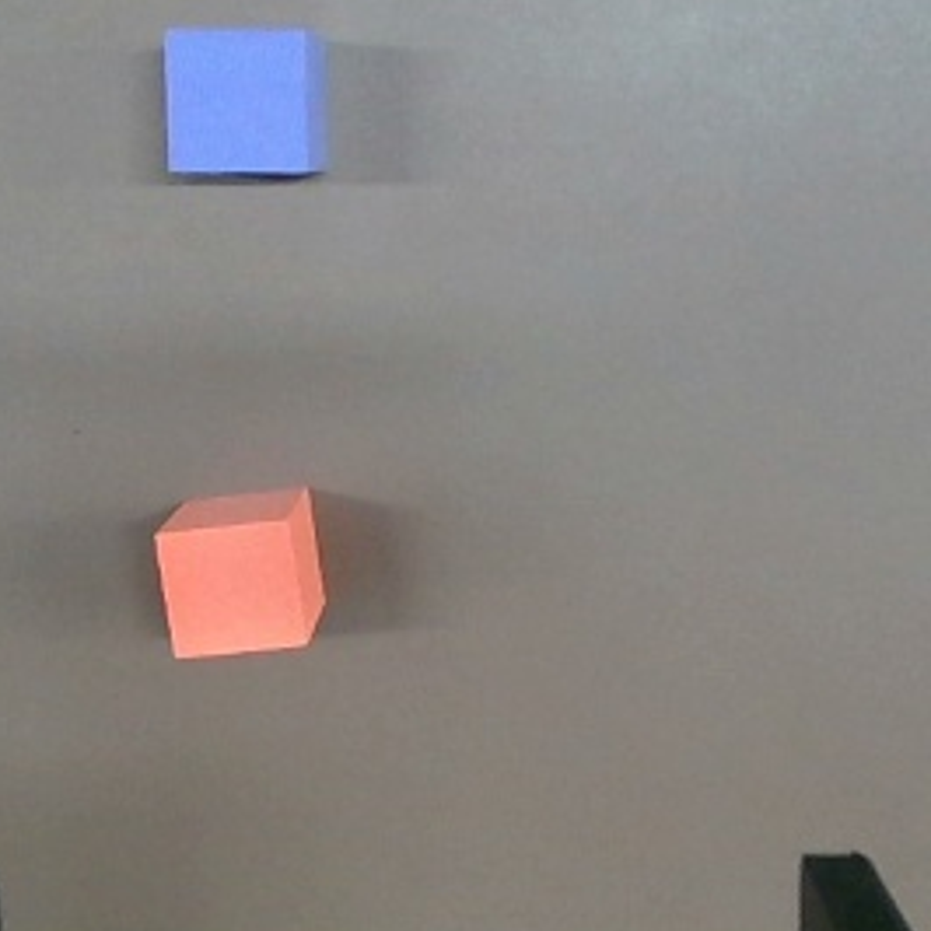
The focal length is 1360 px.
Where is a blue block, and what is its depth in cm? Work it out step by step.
Pixel: (246, 85)
Edges: (169, 103), (323, 103)
Span in pixels = 323 - 169 = 154 px
True span: about 6.4 cm
Depth = focal length * true span / span in pixels = 1360 * 6.4 / 154 = 56.5 cm
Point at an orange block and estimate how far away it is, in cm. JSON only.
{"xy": [239, 558], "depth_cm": 60.6}
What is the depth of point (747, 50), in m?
0.620
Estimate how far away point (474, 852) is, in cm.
70.2
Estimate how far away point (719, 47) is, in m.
0.620
